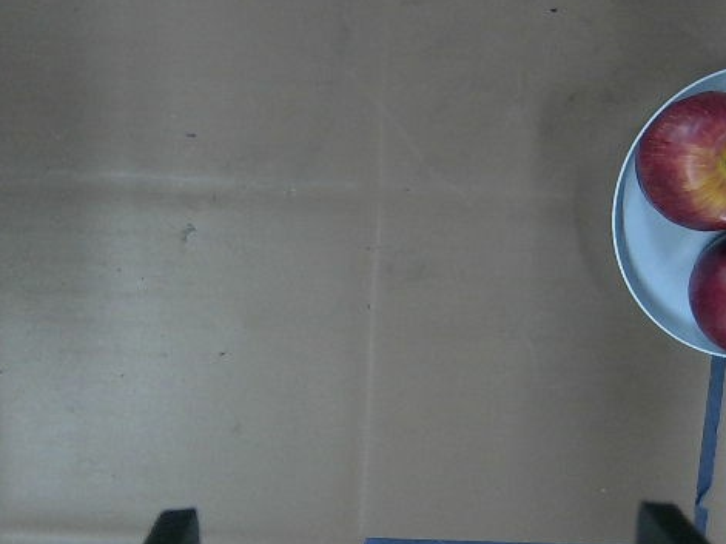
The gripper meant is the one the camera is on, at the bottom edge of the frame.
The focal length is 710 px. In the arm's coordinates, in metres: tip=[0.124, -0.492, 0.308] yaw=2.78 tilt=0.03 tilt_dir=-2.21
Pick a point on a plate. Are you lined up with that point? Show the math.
Plate: at (629, 227)
Going straight down, the gripper lands at: (377, 325)
Offset right in the image: about 0.157 m
Offset up in the image: about 0.062 m
Image right, in the arm's axes = (cos(yaw), sin(yaw)) = (cos(2.78), sin(2.78)) = (-0.935, 0.354)
Image up, in the arm's axes = (-sin(yaw), cos(yaw)) = (-0.354, -0.935)
Move = offset right * image right + offset up * image up = 0.157 * (-0.935, 0.354) + 0.062 * (-0.354, -0.935) = (-0.169, -0.002) m
Goal = tip + move = (0.124, -0.492) + (-0.169, -0.002) = (-0.045, -0.494) m
Length of the move = sqrt((-0.169)^2 + (-0.002)^2) = 0.169 m
Lined up (within 0.02 m)? 0.169 >= 0.02, so no
